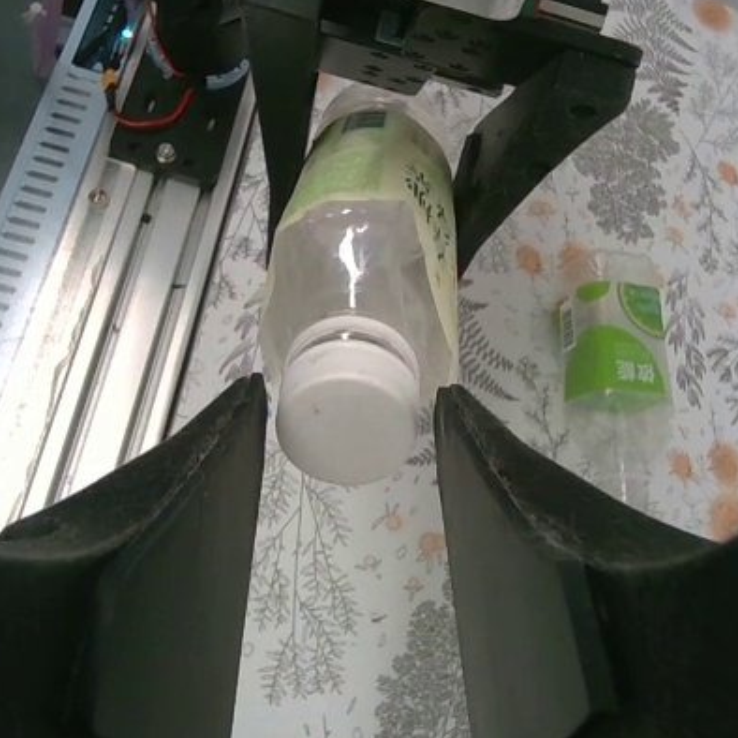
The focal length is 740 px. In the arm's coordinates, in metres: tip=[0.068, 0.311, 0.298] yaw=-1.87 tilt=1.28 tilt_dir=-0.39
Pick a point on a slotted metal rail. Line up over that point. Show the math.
Slotted metal rail: pixel (36, 270)
Spot straight below the gripper: (349, 398)
Error right in the image ≈ -0.111 m
Error up in the image ≈ 0.144 m
Image right, in the arm's axes = (cos(yaw), sin(yaw)) = (cos(-1.87), sin(-1.87)) = (-0.295, -0.956)
Image up, in the arm's axes = (-sin(yaw), cos(yaw)) = (0.956, -0.295)
Move = error right × image right + error up × image up = -0.111 × (-0.295, -0.956) + 0.144 × (0.956, -0.295) = (0.170, 0.064) m
Target = tip + move = (0.068, 0.311) + (0.170, 0.064) = (0.238, 0.375) m
Length of the move = √(0.170² + 0.064²) = 0.182 m
Lined up to begin with (within 0.02 m)? 0.182 ≥ 0.02, so no
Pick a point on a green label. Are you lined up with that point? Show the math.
Green label: pixel (613, 349)
Spot straight below the gripper: (349, 398)
Error right in the image ≈ 0.233 m
Error up in the image ≈ 0.112 m
Image right, in the arm's axes = (cos(yaw), sin(yaw)) = (cos(-1.87), sin(-1.87)) = (-0.295, -0.956)
Image up, in the arm's axes = (-sin(yaw), cos(yaw)) = (0.956, -0.295)
Move = error right × image right + error up × image up = 0.233 × (-0.295, -0.956) + 0.112 × (0.956, -0.295) = (0.038, -0.256) m
Target = tip + move = (0.068, 0.311) + (0.038, -0.256) = (0.106, 0.055) m
Length of the move = √(0.038² + (-0.256)²) = 0.259 m
Lined up (within 0.02 m)? 0.259 ≥ 0.02, so no
